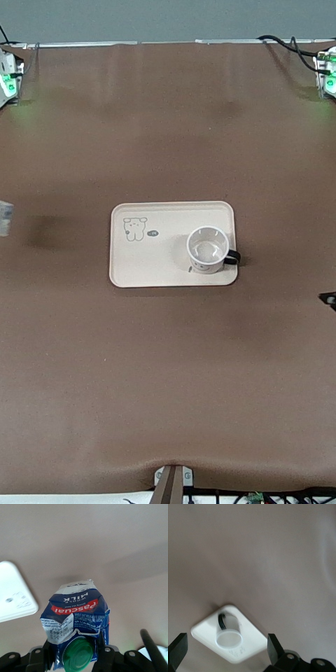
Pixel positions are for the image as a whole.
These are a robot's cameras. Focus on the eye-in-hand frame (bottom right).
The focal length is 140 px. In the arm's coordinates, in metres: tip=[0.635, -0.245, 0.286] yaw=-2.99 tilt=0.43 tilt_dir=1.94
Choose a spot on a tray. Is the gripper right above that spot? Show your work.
Tray: pixel (205, 630)
Where the gripper would land: (222, 563)
Gap right in the picture ≈ -0.087 m
Gap up in the picture ≈ -0.278 m
Picture right, in the arm's axes = (cos(yaw), sin(yaw)) = (cos(-2.99), sin(-2.99)) = (-0.989, -0.151)
Picture up, in the arm's axes = (-sin(yaw), cos(yaw)) = (0.151, -0.989)
Move = gap right × picture right + gap up × picture up = -0.087 × (-0.989, -0.151) + (-0.278) × (0.151, -0.989) = (0.044, 0.288) m
New position = tip + move = (0.635, -0.245) + (0.044, 0.288) = (0.679, 0.043) m
Length of the move = √(0.044² + 0.288²) = 0.291 m
Lined up (within 0.02 m)? 0.291 ≥ 0.02, so no
